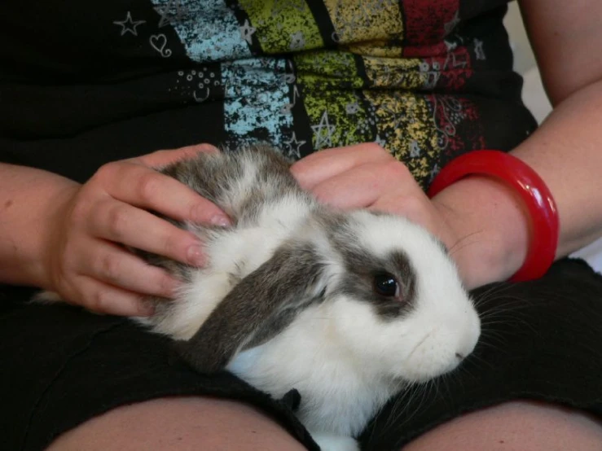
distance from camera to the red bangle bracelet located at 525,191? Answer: Approx. 54.4 cm
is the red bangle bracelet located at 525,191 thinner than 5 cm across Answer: No
